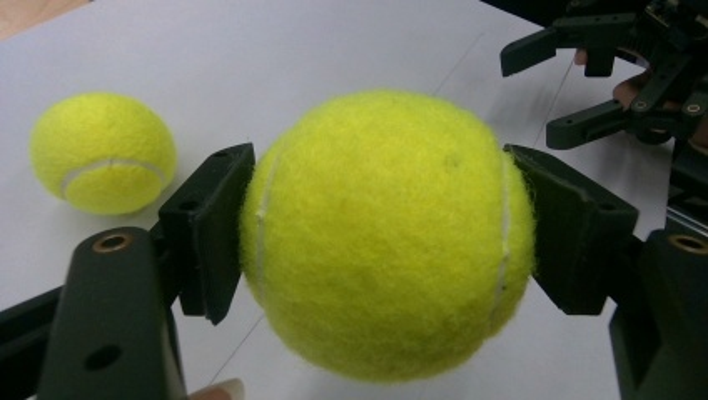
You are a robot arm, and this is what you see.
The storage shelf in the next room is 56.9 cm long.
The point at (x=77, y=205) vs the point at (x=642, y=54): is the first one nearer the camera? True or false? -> True.
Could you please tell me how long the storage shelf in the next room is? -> The storage shelf in the next room is 56.9 cm long.
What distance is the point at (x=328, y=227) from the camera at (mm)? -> Approximately 74mm.
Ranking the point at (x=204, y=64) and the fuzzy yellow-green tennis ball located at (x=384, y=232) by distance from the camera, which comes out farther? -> The point at (x=204, y=64).
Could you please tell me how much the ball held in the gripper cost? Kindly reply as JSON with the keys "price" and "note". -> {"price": null, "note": "I'm sorry, but the price can't be told from the photo."}
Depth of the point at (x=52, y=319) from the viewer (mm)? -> Approximately 68mm.
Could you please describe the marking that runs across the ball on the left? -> A curved, pale white line
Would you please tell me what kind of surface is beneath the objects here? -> The objects are over a flat, pale white or greyish surface with a few thin lines on it.
